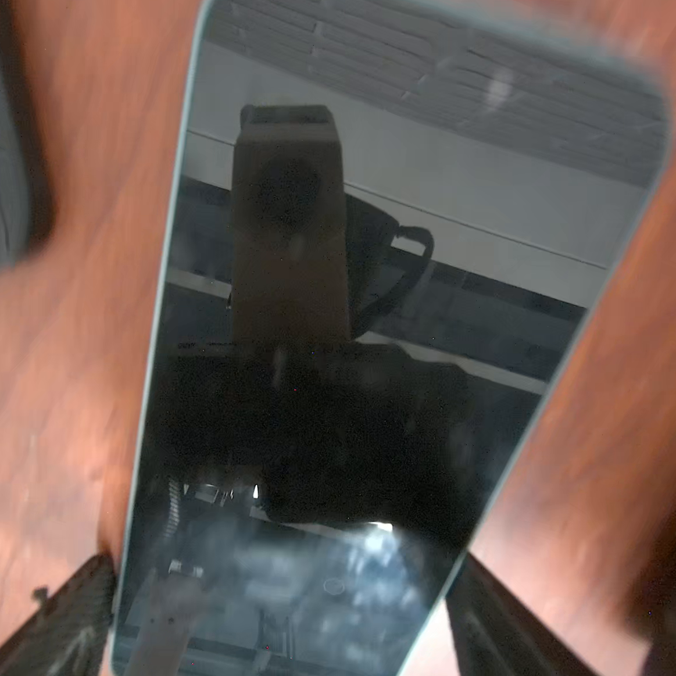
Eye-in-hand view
To line the hand up with the phone at (423, 157), how far left or right, and how far up or down? No need to be exact. Reply in plain English.
=> You'd go 0.02 m right and 0.08 m up.
